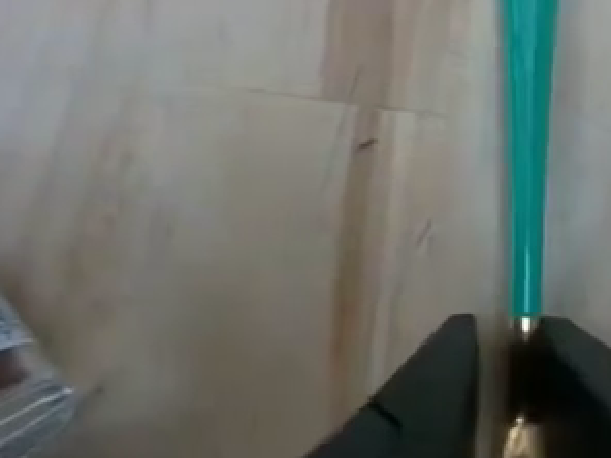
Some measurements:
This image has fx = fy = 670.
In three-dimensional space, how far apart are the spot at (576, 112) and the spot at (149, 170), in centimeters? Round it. About 6 centimeters.
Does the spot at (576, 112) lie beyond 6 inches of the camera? No
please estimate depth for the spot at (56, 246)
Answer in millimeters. Its depth is about 105 millimeters.
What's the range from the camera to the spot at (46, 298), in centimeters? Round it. Roughly 11 centimeters.
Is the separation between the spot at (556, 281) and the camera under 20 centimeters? Yes
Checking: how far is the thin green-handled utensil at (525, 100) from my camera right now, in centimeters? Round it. Around 9 centimeters.
